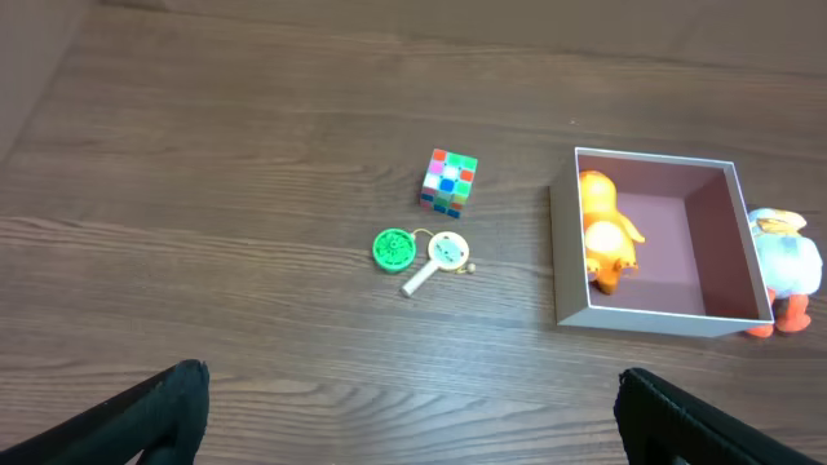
Moving the orange plush animal which way, left or right, would make it more off-centre in the picture?
[A] right
[B] left

A

Someone meant to say 'the right one' of the orange plush animal and the green round toy, as the camera sees them, but said 'the left one' by mistake. Which did they intend, the orange plush animal or the green round toy?
[A] the orange plush animal
[B] the green round toy

A

From the camera's perspective, should a hand pushing the colourful puzzle cube @ (452, 168) sideways toward the gripper start on its left or right side?
[A] left
[B] right

B

